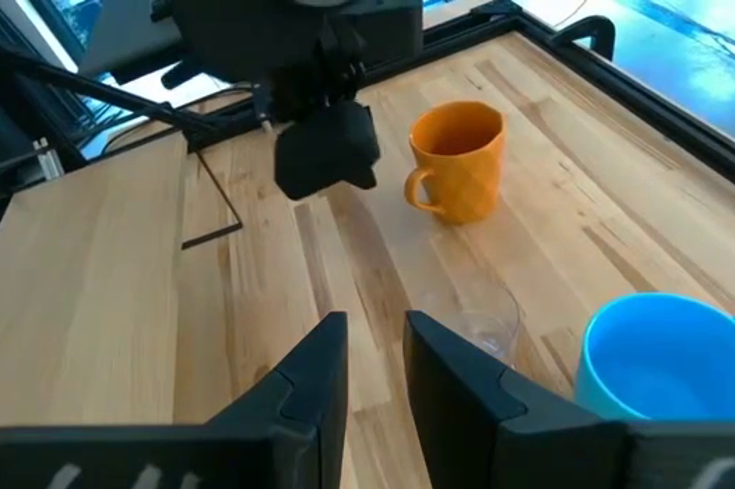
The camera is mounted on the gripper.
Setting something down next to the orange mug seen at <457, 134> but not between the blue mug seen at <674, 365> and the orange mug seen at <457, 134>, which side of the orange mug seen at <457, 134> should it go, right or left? left
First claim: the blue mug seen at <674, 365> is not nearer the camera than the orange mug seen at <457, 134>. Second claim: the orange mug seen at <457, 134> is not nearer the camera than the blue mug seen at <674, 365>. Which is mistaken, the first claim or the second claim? the first claim
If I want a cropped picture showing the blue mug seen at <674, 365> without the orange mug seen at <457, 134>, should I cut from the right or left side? left
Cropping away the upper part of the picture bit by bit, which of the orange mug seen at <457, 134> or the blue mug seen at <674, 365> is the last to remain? the blue mug
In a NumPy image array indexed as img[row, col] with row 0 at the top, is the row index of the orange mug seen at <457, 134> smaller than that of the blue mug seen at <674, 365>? yes
